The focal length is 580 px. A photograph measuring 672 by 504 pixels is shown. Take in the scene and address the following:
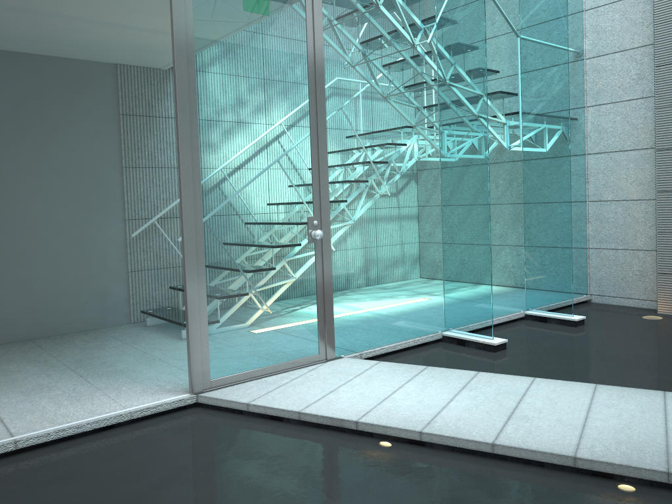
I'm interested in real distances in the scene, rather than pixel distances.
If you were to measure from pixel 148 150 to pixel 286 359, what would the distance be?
2356 mm

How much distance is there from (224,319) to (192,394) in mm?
378

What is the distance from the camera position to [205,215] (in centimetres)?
277

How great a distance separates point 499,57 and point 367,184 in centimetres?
161

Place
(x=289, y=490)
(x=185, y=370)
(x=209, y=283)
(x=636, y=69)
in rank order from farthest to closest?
(x=636, y=69), (x=185, y=370), (x=209, y=283), (x=289, y=490)

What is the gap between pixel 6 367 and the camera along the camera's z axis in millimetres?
3358

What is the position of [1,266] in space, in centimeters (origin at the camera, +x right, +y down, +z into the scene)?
(-228, 24, 397)

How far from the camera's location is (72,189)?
4.25 metres

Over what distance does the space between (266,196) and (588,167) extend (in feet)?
10.6

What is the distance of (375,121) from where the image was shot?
3441 mm

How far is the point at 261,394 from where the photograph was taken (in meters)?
2.69

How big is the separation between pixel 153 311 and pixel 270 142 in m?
2.05

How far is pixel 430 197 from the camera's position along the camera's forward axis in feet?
12.3

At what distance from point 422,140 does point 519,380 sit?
5.36ft

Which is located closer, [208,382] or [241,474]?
[241,474]

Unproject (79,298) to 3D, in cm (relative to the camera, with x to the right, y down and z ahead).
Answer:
(-190, 49, 429)

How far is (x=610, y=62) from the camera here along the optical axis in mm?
4786

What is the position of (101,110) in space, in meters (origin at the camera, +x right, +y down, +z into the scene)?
(-1.76, -0.91, 4.38)

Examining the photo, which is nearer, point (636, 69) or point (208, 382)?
point (208, 382)

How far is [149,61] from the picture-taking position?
4.41 metres

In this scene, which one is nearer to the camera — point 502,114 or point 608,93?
point 502,114

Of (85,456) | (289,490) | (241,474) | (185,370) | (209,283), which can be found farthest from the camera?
(185,370)

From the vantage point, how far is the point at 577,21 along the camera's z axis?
4872 mm
